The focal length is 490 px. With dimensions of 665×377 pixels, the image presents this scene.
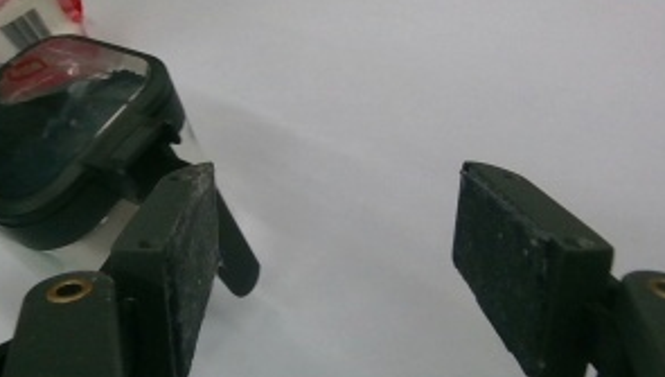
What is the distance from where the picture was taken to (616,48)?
269 mm

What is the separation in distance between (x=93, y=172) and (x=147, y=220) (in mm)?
76

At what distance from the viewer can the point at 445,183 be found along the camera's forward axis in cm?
22.8

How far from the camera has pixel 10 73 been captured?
6.82 inches

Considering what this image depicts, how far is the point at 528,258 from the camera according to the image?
0.259ft

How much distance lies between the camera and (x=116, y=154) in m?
0.14

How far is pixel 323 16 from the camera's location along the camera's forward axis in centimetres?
32.6

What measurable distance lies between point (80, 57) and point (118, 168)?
6.5 centimetres

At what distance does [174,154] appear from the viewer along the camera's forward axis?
15.2cm

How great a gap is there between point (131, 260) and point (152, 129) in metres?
0.08

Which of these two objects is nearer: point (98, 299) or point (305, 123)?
point (98, 299)

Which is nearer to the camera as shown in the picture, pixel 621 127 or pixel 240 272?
pixel 240 272

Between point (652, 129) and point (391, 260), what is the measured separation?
0.447 ft

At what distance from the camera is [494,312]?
0.09 m

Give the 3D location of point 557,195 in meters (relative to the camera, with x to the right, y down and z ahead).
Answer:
(0.096, 0.003, 0.217)

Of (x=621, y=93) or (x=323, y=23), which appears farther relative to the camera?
(x=323, y=23)

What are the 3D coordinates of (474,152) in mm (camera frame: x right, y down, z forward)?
(67, -17, 238)

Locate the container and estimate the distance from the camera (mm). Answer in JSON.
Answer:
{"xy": [41, 147], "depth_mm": 147}
